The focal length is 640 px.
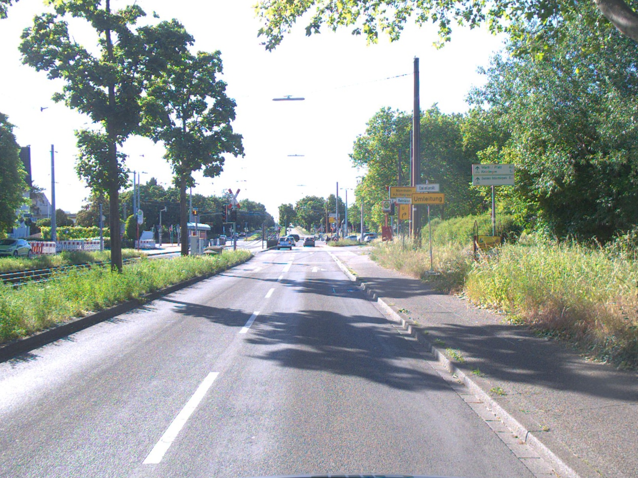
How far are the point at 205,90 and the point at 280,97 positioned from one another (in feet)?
22.2

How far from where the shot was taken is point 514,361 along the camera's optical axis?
7.59m

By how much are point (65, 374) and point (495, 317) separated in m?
7.25

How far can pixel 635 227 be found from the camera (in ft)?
64.9

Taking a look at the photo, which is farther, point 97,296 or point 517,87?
point 517,87

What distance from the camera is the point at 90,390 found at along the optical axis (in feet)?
21.6

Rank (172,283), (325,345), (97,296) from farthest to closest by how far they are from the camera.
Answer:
(172,283), (97,296), (325,345)

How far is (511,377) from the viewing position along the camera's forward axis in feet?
22.2

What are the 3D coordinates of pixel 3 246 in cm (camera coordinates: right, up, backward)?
(-2225, -50, -4574)

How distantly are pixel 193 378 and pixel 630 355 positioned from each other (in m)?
4.78

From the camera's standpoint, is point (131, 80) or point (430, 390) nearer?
point (430, 390)

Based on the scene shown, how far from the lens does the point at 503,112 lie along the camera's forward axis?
89.8 feet

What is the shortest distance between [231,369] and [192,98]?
2212 cm

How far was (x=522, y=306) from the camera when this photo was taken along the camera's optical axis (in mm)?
11026

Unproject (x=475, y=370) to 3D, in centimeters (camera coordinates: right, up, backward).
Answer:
(175, -141, -722)

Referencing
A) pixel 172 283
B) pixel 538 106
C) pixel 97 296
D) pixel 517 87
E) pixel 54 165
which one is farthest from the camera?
pixel 54 165

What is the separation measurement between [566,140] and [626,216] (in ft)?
11.3

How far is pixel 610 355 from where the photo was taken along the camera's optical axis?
23.9 ft

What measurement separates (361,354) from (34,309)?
204 inches

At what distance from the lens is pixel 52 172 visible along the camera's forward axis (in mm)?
65463

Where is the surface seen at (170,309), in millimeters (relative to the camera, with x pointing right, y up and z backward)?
(-3190, -1449, -13937)

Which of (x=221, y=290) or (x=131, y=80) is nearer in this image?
(x=131, y=80)

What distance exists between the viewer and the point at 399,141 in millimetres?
76969
